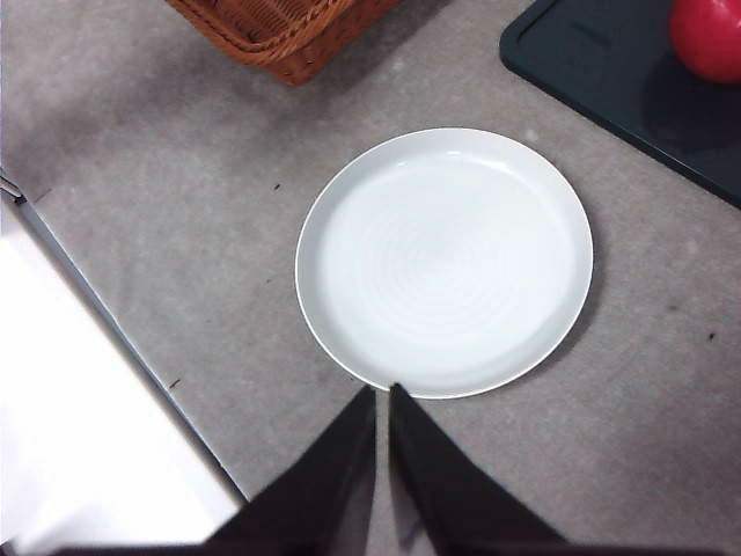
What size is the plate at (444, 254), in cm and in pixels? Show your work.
True size ≈ 18.5 cm
Opposite edges: (295, 263), (592, 263)
Size in the image = 592 - 295 = 297 px
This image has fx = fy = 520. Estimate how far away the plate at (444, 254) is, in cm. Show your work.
Depth = focal length · true size / size in the image = 520 · 18.5 / 297 = 32.4 cm
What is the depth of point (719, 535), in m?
0.26
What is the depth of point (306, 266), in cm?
34.8
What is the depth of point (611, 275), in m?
0.32
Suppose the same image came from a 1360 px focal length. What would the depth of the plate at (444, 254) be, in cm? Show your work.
Depth = focal length · true size / size in the image = 1360 · 18.5 / 297 = 84.7 cm
